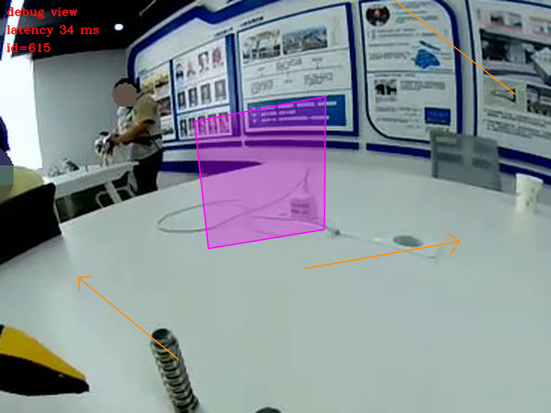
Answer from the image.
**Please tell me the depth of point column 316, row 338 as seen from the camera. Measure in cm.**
22.1

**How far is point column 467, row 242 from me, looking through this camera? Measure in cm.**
39.3

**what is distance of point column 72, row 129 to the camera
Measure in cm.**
381.3

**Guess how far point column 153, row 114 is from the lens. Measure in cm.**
235.5

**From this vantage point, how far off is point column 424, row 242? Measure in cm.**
39.4

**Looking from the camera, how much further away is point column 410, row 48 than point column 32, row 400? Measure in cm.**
166.7

